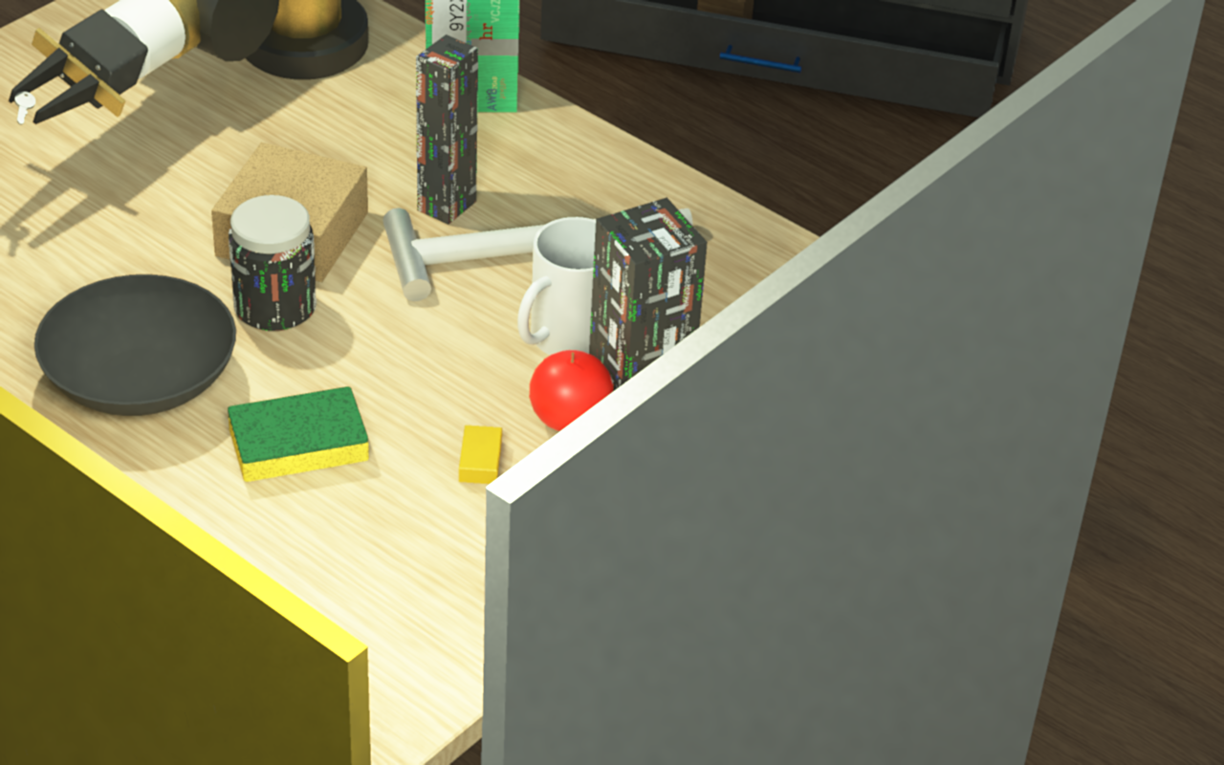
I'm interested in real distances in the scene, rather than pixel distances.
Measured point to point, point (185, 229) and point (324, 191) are 0.15 m apart.
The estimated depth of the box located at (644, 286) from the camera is 2.17 m.
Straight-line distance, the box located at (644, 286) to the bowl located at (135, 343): 0.49 m.
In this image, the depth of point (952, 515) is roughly 2.17 m.
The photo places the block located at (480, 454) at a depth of 2.21 m.
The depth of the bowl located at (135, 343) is 2.31 m.
